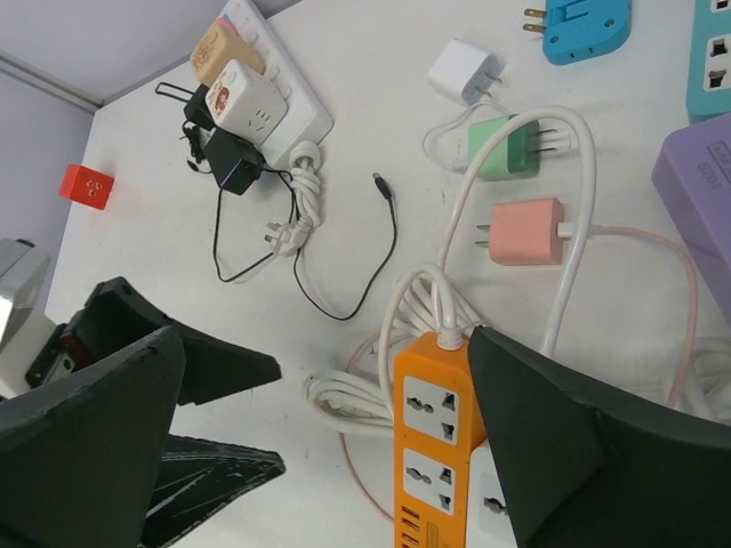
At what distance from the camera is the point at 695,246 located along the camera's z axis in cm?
25.8

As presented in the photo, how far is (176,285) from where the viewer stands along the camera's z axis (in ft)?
2.02

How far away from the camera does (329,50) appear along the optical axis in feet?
1.78

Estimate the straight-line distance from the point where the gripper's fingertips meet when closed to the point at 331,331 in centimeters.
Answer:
30.1

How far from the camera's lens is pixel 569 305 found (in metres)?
0.33

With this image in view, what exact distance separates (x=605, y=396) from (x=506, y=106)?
350 millimetres

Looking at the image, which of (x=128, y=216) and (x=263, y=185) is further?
(x=128, y=216)

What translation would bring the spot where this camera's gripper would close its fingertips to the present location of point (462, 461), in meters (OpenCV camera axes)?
(0.065, 0.085, 0.121)

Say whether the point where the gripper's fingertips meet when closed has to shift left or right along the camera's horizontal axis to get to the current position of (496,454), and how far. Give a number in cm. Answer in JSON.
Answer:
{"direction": "right", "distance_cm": 4.6}

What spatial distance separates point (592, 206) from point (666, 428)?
0.655 ft

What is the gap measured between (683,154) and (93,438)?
0.28m

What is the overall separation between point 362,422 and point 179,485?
0.620ft

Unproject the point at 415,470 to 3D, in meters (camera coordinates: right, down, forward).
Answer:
(0.029, 0.116, 0.293)

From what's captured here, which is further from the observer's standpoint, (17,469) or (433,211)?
(433,211)

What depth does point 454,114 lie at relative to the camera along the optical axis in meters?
0.43

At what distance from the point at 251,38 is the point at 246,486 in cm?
53.5

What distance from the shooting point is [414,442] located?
0.29 m

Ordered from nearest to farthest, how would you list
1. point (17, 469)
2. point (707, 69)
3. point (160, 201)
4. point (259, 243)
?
point (17, 469) < point (707, 69) < point (259, 243) < point (160, 201)

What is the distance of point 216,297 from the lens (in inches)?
22.11

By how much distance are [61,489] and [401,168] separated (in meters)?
0.40

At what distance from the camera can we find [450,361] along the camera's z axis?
261mm

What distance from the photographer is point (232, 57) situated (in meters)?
0.53

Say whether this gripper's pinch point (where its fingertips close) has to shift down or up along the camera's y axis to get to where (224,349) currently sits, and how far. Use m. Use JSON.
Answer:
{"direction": "down", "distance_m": 0.029}

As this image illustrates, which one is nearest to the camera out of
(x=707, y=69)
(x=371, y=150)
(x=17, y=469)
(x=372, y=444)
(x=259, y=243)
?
(x=17, y=469)

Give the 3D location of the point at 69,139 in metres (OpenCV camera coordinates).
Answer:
(-0.607, -0.276, 0.955)

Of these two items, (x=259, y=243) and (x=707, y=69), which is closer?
(x=707, y=69)

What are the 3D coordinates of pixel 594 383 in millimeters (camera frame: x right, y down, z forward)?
(45, 21, 99)
